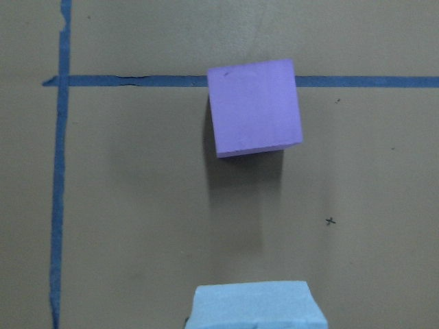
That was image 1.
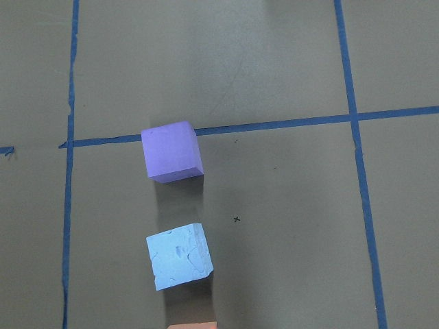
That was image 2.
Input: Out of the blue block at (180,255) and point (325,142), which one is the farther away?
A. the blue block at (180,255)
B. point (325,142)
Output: B.
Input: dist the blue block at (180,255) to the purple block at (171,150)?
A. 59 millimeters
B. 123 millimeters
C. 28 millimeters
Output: B.
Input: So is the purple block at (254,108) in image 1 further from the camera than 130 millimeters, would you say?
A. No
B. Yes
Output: B.
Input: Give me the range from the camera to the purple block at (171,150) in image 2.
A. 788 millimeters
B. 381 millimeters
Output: B.
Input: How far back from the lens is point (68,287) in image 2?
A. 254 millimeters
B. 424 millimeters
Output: B.
